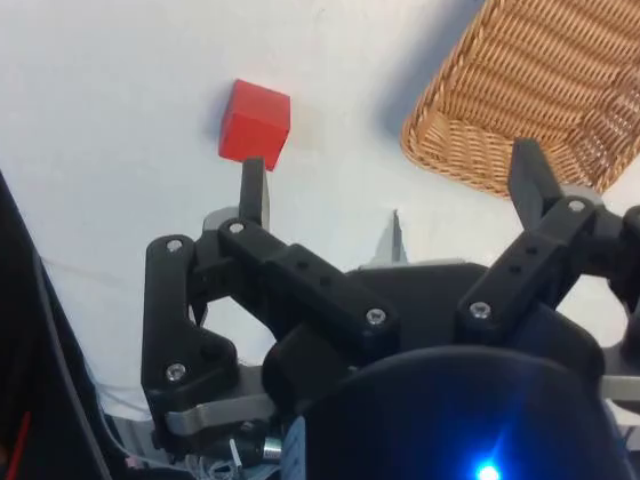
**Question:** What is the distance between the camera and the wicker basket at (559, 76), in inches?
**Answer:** It's about 23.3 in away.

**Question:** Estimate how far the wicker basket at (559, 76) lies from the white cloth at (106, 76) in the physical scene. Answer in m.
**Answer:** Approximately 0.379 m.

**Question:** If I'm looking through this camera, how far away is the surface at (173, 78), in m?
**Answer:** It's roughly 0.596 m from the lens.

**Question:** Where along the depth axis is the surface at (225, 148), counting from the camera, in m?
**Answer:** It's about 0.588 m away.

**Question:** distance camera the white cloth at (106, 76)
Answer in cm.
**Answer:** Roughly 59.2 cm.

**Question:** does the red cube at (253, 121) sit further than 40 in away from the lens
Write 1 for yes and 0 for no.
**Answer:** 0

